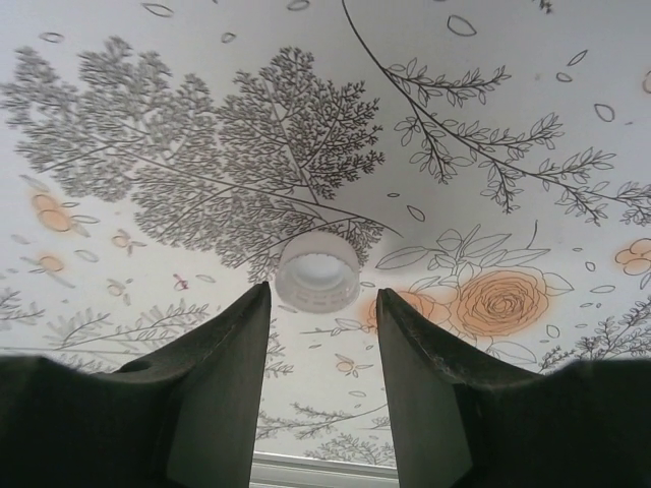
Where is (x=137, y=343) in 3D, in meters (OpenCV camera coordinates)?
(-0.091, 0.049, 0.192)

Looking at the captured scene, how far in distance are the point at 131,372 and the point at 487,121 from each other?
0.375ft

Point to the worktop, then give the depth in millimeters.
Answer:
[153, 122], 126 millimeters

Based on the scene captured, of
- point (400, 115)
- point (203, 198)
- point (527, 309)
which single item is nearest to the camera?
point (400, 115)

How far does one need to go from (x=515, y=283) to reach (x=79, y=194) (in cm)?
16.8

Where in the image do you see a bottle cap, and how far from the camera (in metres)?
(318, 269), 0.154 metres

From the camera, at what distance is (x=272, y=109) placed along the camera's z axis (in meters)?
0.122

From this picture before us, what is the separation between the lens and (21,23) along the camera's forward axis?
0.364 feet

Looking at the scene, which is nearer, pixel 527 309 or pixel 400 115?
pixel 400 115

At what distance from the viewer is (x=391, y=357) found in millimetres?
113

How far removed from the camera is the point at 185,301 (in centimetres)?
17.3

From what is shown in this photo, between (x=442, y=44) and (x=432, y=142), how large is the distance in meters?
0.029

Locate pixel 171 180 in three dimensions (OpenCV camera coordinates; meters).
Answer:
(-0.054, -0.022, 0.138)

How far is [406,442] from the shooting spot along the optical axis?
9.1 cm

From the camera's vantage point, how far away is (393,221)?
144 millimetres

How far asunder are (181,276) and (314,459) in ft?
0.527

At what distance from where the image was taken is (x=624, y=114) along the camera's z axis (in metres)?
0.118

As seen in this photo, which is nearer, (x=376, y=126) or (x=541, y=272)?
(x=376, y=126)

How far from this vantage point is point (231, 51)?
11.3 cm
